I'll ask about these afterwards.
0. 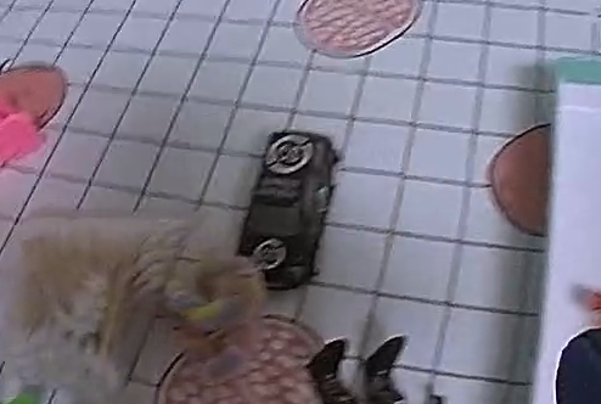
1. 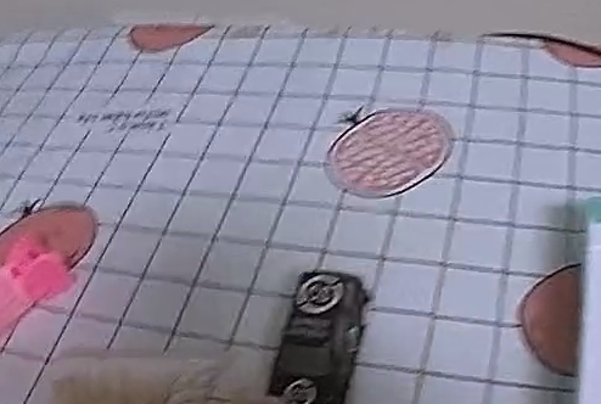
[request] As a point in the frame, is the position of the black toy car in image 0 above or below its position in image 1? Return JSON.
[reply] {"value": "above"}
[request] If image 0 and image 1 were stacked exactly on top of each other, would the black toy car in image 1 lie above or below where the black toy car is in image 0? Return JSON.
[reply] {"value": "below"}
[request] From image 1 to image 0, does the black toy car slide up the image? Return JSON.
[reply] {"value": "yes"}
